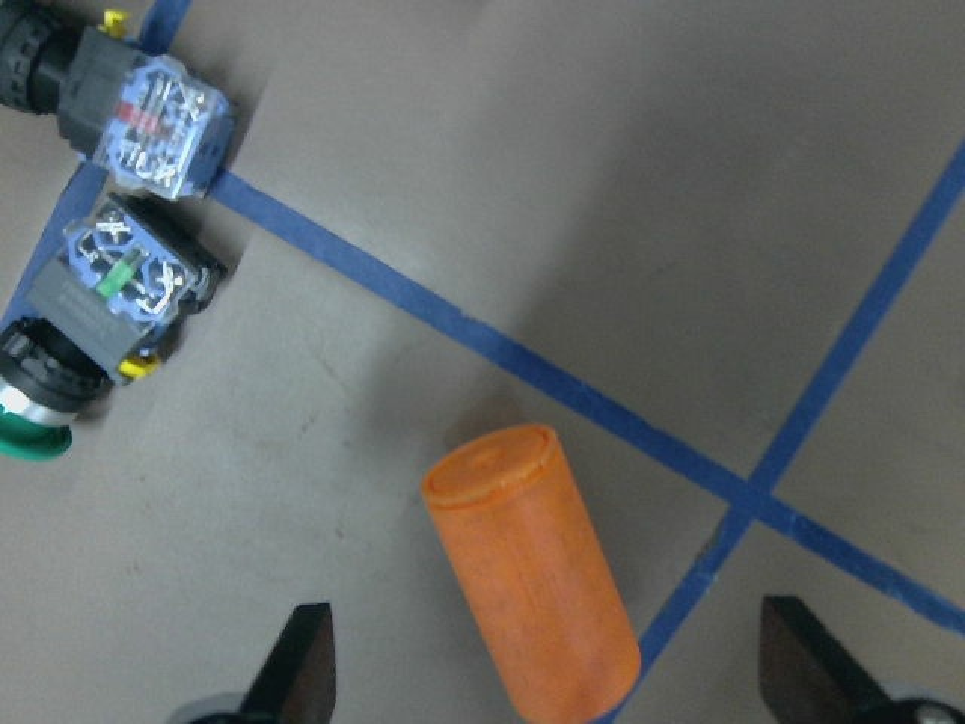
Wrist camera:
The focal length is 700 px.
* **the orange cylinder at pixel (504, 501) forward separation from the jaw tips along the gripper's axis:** 0.042m.
